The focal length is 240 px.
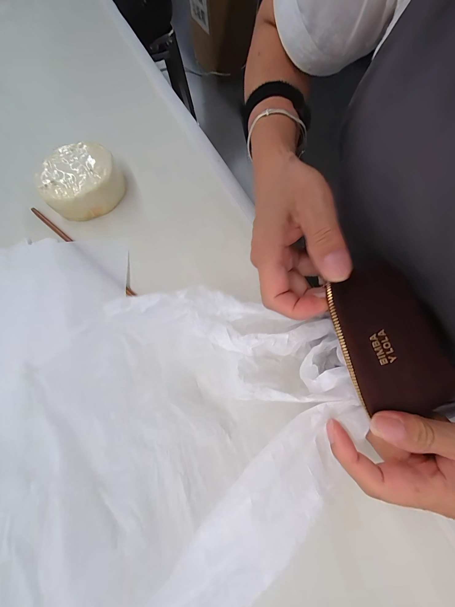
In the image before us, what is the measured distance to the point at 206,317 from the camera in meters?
0.190

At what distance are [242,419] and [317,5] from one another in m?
0.331

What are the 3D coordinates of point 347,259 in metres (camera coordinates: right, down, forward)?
(0.070, -0.026, 0.143)

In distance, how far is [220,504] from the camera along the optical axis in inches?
5.48

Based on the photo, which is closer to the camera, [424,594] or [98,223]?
[424,594]

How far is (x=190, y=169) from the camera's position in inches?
13.42

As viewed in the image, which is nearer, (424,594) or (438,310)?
(438,310)

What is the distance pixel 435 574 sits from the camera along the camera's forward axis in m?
0.201

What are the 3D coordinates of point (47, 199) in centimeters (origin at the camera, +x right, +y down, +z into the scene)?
(-20.4, -11.7, 27.6)

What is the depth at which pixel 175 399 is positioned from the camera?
0.183m

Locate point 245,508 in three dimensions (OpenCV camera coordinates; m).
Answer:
(0.010, 0.112, 0.134)

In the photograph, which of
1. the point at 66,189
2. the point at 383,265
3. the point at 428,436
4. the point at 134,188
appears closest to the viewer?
the point at 428,436

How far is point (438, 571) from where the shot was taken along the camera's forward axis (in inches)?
7.98

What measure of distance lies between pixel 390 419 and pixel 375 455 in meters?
0.031

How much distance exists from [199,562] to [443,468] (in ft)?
0.478

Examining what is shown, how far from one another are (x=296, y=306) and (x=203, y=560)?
0.149 metres

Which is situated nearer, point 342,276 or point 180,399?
point 342,276

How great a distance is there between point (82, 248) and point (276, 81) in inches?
10.38

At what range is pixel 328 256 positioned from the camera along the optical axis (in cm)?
14.6

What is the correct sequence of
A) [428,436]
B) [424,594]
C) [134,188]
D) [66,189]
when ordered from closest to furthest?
[428,436], [424,594], [66,189], [134,188]

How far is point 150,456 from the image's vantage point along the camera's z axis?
6.41 inches

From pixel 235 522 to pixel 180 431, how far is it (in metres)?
0.064

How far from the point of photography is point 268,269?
0.169 meters
